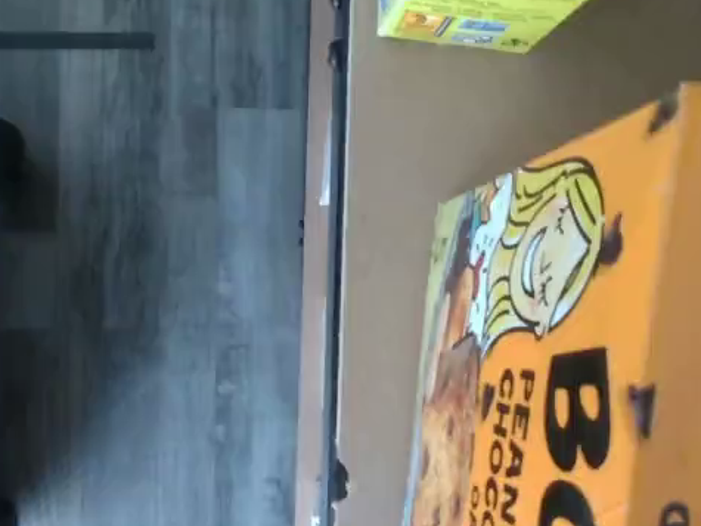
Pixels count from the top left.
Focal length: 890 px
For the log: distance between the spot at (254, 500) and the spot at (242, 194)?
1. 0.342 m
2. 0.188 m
1
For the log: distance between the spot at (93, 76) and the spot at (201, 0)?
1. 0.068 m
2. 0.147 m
2
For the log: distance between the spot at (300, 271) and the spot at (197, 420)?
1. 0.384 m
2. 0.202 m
2
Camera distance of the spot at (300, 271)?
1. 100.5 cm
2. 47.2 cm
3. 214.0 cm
1
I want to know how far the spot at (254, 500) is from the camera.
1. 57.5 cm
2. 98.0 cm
2
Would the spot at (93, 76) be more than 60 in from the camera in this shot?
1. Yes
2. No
2
